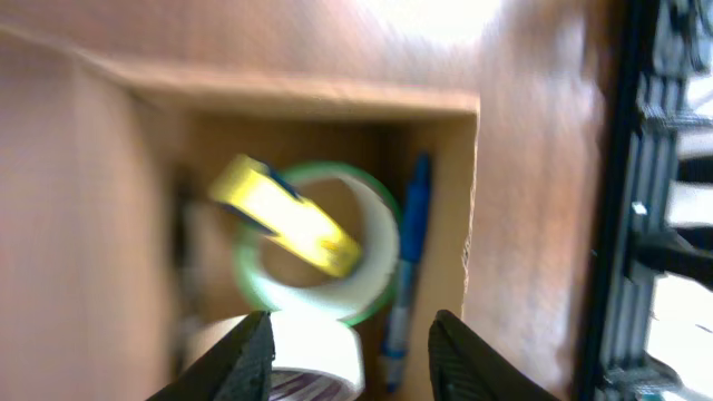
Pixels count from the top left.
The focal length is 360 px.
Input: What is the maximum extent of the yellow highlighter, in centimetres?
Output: I'd put the yellow highlighter at 9.4 cm.
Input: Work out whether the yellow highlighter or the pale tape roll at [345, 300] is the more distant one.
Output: Probably the pale tape roll.
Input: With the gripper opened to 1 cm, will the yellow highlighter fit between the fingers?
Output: nope
